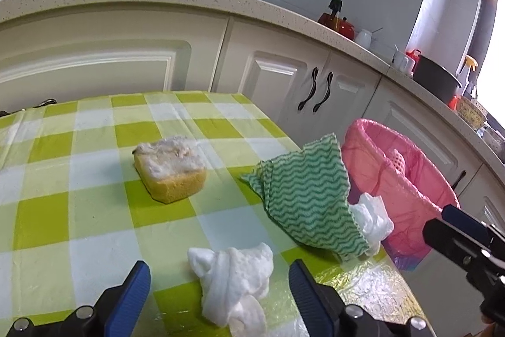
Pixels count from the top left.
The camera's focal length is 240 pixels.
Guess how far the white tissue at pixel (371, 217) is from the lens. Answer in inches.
7.8
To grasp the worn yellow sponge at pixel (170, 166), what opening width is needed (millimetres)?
61
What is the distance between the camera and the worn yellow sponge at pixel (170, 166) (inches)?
8.3
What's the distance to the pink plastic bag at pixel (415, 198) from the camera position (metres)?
0.216
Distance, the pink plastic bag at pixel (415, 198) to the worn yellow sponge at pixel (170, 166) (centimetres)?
27.7
